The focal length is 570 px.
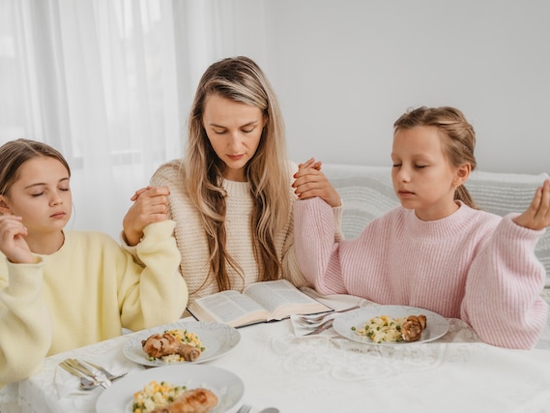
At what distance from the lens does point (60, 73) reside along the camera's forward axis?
2.77m

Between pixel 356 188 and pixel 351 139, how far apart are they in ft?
2.08

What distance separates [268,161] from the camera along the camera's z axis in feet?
5.53

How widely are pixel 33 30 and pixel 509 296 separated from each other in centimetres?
246

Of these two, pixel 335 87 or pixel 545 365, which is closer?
pixel 545 365

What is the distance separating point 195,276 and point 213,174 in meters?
0.31

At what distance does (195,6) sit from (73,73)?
2.84ft

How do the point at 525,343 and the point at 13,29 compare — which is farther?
the point at 13,29

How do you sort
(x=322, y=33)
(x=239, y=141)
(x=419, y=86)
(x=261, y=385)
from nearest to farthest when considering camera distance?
(x=261, y=385) → (x=239, y=141) → (x=419, y=86) → (x=322, y=33)

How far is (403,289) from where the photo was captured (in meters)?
1.41

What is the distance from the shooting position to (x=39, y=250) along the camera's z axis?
4.39 feet

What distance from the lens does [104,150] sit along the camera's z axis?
2905mm

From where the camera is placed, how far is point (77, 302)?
1.36 metres

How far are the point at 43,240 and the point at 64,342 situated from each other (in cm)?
25

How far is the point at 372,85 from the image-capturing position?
111 inches

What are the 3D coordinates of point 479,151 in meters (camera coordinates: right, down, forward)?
(0.85, -0.23, 2.39)

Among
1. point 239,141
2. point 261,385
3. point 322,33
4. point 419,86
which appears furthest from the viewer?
point 322,33

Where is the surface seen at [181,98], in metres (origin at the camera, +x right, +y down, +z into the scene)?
(-0.54, -0.62, 3.28)

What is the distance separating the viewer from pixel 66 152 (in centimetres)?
284

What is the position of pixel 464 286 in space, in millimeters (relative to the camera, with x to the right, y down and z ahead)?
(424, 180, 1290)

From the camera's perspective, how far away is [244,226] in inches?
67.5

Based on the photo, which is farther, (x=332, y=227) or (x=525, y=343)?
(x=332, y=227)

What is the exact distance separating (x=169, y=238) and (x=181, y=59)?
6.87 ft
